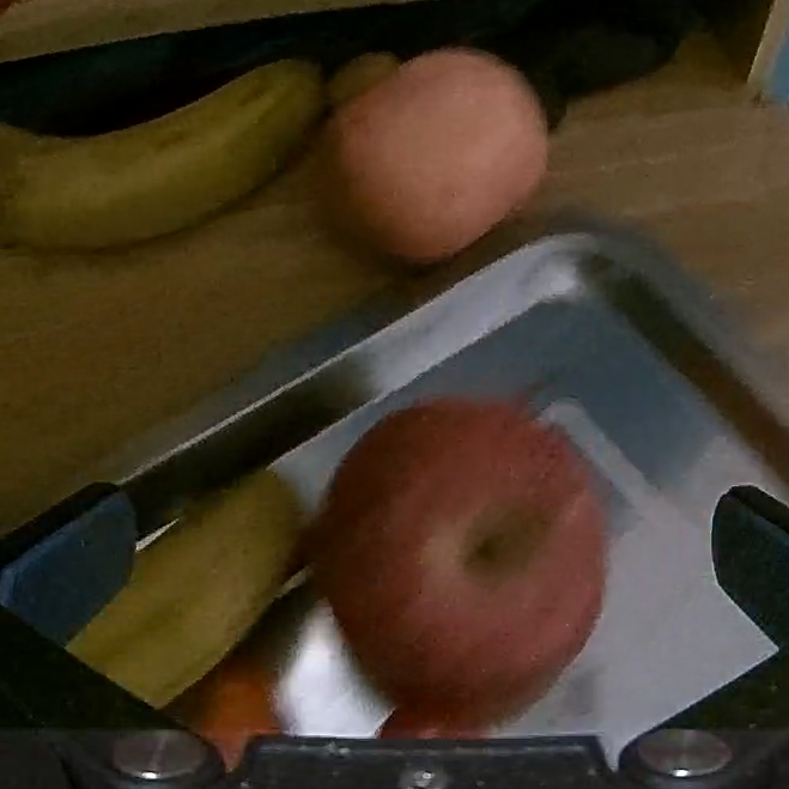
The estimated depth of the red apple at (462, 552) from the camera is 17.5 cm.
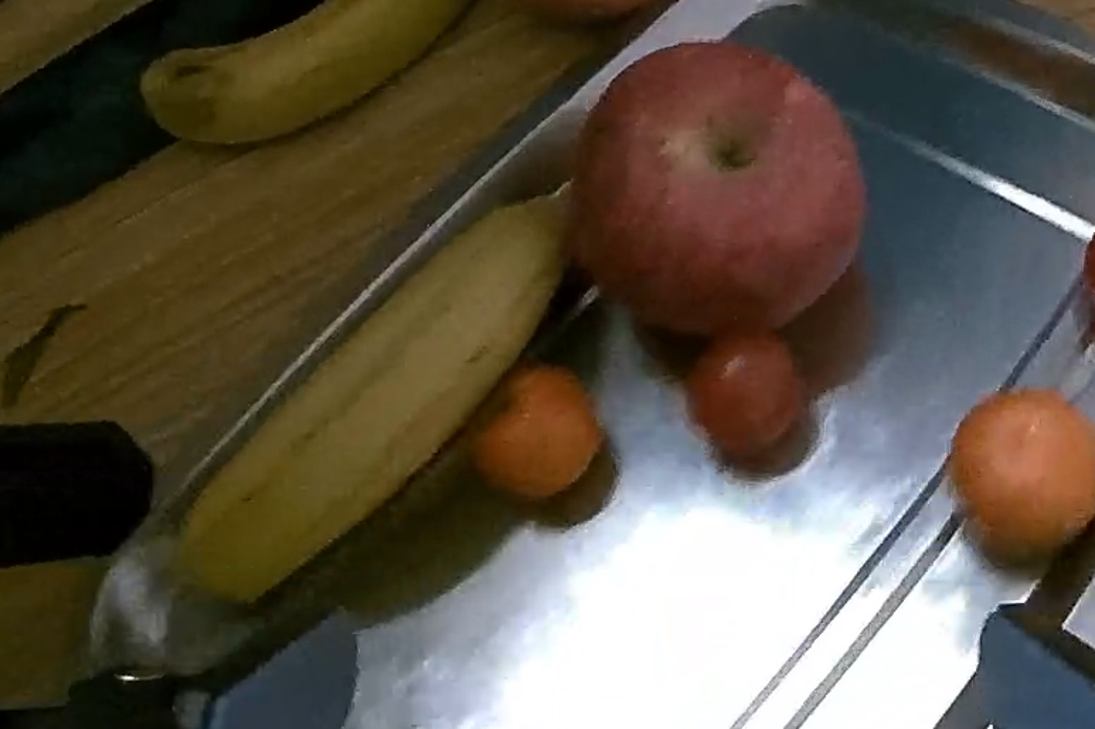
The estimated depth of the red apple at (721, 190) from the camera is 21.8 cm.
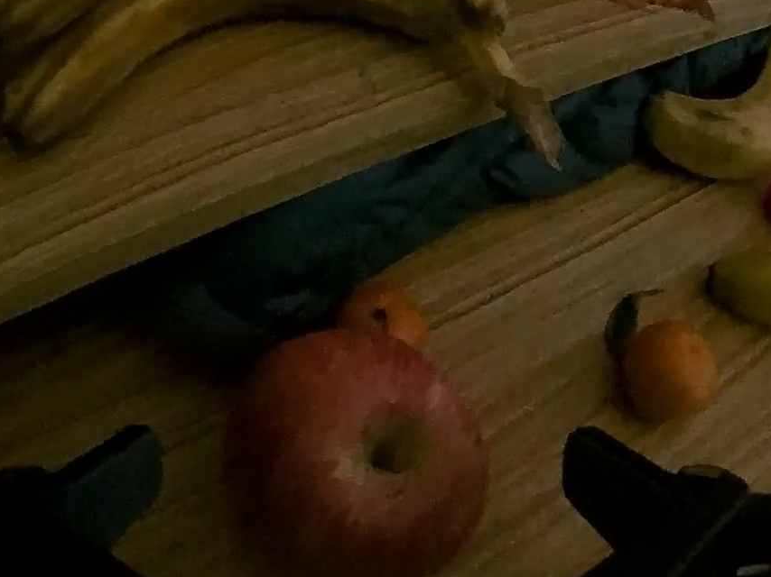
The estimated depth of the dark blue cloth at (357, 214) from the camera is 19.5 cm.
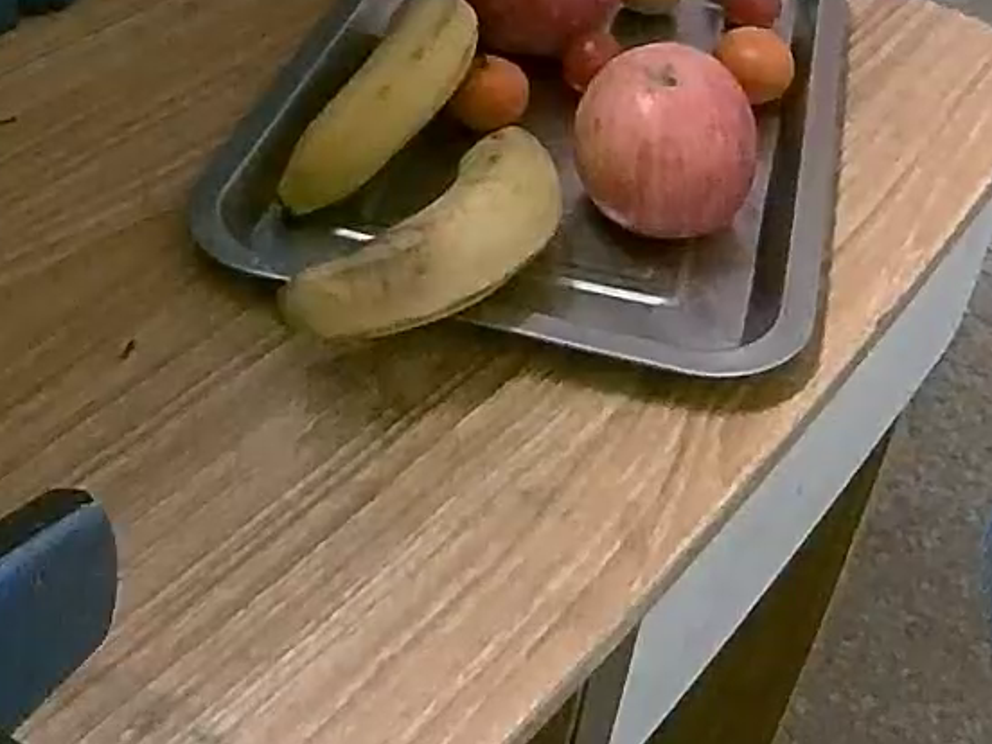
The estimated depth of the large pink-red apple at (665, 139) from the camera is 43.7 cm.
